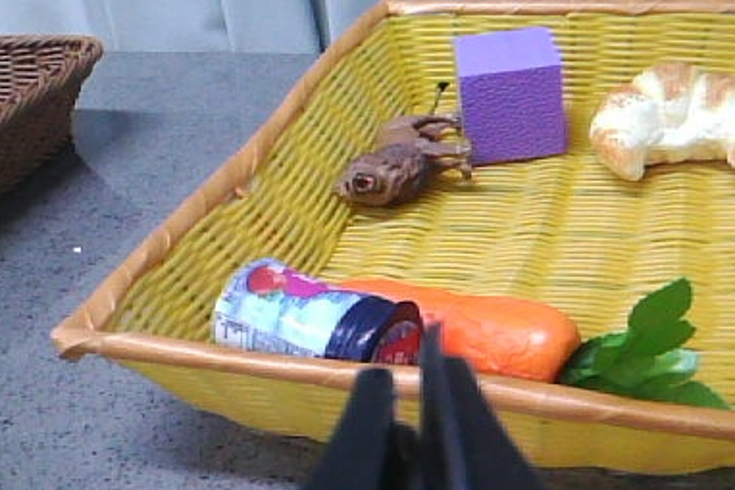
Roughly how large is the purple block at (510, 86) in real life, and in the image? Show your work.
Actual span ≈ 8.0 cm
Edges: (504, 30), (519, 158)
Apparent span = √((519 − 504)² + (158 − 30)²) = 129 px
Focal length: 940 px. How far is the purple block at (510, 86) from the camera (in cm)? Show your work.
Distance from the camera = focal length × actual span ÷ apparent span = 940 × 8.0 ÷ 129 = 58.3 cm
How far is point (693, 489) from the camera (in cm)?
34.6
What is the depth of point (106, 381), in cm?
43.2
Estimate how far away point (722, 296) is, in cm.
43.8
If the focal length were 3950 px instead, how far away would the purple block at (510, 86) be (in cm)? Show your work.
Distance from the camera = focal length × actual span ÷ apparent span = 3950 × 8.0 ÷ 129 = 245.0 cm
